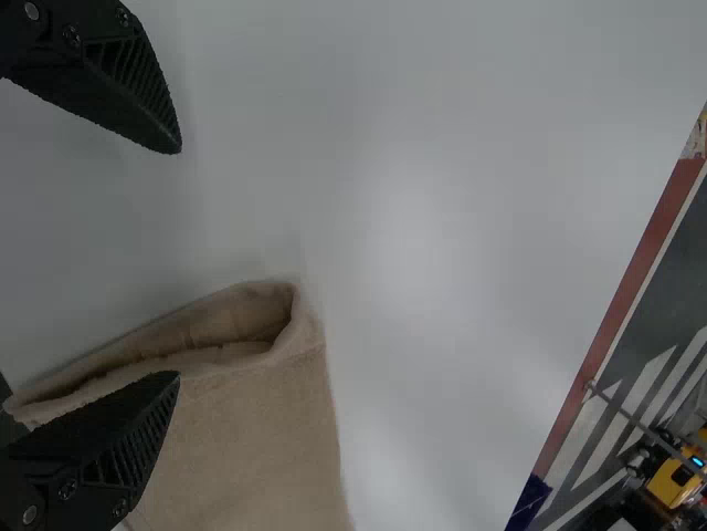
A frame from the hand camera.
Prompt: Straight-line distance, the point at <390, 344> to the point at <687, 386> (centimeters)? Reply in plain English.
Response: That's roughly 685.7 centimetres.

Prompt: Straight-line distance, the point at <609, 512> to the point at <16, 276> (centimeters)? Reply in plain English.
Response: That's roughly 892.5 centimetres.

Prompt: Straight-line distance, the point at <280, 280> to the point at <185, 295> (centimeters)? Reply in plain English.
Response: That's roughly 5.7 centimetres.

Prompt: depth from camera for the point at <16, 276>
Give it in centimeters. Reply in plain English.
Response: Depth: 19.2 centimetres.

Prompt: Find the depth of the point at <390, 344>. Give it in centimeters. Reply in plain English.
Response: Approximately 36.4 centimetres.

